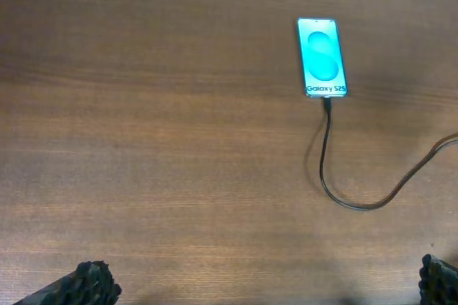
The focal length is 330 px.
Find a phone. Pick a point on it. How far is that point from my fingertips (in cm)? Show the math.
Where the fingertips would meet: at (266, 278), depth ≈ 9.5 cm
Phone: at (324, 73), depth ≈ 52.5 cm
Forward = object depth − fingertip depth = 52.5 − 9.5 = 43.0 cm
Right of the fingertips ≈ 8.8 cm
Down from the fingertips ≈ -17.9 cm
Total distance = √(forward² + right² + down²) = √(43.0² + 8.8² + (-17.9)²) = 47.4 cm
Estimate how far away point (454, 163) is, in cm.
52.8
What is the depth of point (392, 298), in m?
0.45
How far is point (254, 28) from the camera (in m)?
0.54
